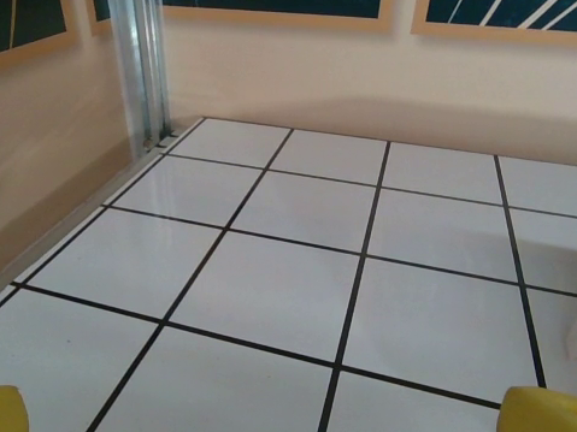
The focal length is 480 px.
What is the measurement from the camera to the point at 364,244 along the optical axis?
1.109 ft

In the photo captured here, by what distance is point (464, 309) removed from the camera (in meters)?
0.286

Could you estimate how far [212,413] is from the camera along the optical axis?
0.710 ft

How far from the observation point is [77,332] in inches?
9.99

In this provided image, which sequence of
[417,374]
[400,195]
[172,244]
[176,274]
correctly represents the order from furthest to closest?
1. [400,195]
2. [172,244]
3. [176,274]
4. [417,374]

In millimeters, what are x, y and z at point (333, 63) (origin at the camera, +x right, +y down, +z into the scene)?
(43, -149, 475)

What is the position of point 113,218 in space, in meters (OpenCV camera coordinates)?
(-0.132, 0.002, 0.352)

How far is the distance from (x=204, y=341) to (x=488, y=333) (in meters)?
0.158

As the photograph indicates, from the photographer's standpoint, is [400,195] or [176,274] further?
[400,195]

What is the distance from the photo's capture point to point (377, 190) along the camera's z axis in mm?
406

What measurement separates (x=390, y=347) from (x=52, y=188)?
32.3cm

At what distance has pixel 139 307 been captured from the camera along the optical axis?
27.3 cm

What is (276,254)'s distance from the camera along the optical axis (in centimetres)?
32.4

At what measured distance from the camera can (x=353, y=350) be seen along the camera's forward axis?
0.835 feet

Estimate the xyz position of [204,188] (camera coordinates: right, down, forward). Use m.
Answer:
(-0.071, -0.023, 0.398)

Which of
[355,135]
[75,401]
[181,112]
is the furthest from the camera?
[181,112]

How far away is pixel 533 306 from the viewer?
29.2 centimetres

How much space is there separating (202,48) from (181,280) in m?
0.298

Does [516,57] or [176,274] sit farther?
[516,57]

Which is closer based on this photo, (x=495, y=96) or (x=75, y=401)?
(x=75, y=401)

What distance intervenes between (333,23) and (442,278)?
27.1 centimetres

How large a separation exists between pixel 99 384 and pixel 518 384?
0.695ft

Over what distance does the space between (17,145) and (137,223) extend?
12.4 centimetres
